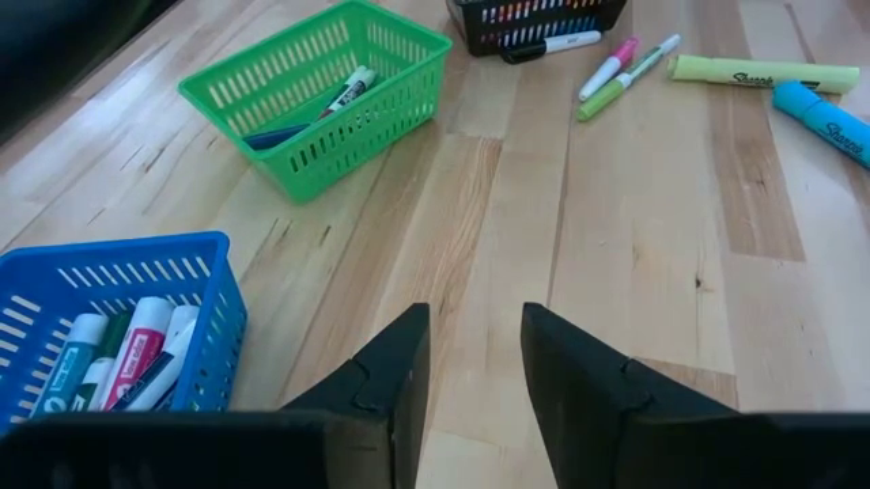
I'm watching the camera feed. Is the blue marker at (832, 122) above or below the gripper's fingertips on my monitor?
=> Above.
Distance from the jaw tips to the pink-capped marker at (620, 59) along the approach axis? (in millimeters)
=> About 273 millimetres.
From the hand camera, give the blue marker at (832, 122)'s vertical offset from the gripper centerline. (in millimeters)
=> Up 36 millimetres.
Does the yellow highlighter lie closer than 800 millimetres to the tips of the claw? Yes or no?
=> Yes.
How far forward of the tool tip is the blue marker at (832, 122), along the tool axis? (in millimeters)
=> About 192 millimetres.
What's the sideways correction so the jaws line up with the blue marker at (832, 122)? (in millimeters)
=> Right 240 millimetres.
